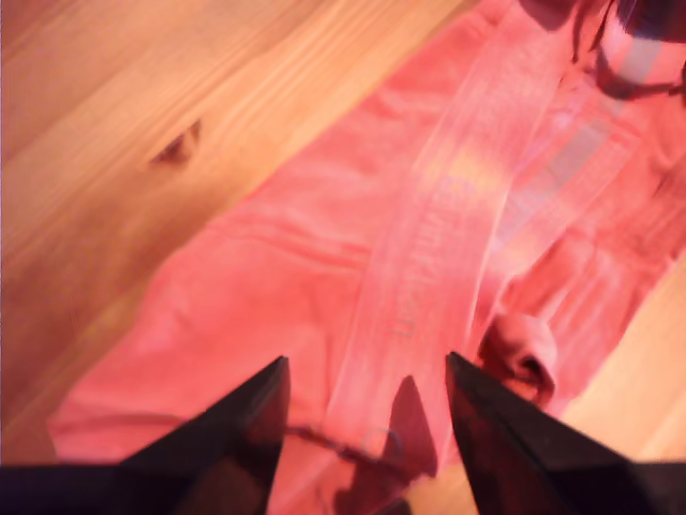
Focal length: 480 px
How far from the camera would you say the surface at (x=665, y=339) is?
~19.6 cm

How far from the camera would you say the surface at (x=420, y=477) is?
~18.4 cm

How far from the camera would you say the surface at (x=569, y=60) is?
~23.1 cm

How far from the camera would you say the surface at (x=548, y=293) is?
~20.1 cm

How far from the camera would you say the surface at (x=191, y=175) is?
~21.8 cm

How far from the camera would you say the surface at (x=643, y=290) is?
~20.1 cm

